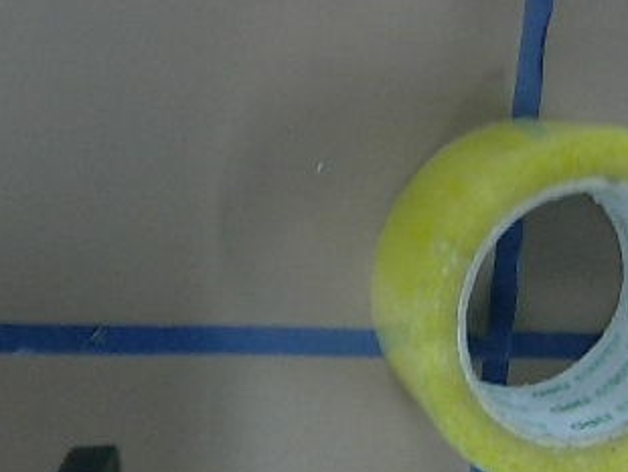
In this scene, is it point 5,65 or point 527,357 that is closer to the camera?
point 5,65

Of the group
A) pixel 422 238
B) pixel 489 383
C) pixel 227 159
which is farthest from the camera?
pixel 489 383

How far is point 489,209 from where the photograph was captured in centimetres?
27.4

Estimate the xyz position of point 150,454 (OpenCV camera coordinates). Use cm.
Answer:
(-5.5, 7.4, 32.0)

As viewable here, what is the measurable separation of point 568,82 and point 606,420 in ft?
0.373

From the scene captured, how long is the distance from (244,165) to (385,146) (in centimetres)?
4.7

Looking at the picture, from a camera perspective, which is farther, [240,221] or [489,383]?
[489,383]

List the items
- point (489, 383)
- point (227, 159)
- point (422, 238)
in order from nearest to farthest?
1. point (422, 238)
2. point (227, 159)
3. point (489, 383)

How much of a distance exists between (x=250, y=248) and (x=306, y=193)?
1.02 inches

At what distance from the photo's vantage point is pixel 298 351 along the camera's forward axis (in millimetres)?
322

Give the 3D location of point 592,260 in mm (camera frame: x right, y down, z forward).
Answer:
(99, 9, 336)

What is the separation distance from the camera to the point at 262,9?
0.299 metres

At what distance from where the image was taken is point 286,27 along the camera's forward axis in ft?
0.989

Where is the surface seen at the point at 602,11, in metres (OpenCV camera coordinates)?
(0.098, -0.076, 0.318)

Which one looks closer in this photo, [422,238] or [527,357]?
[422,238]

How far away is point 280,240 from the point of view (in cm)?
31.4

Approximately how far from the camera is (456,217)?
0.275 metres

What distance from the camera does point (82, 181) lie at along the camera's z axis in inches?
11.80

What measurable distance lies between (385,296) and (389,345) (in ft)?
0.055

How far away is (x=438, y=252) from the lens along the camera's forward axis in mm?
275

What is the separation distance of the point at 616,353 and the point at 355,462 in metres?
0.099

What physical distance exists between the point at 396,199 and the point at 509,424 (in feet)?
0.271

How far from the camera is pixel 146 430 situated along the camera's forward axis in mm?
318
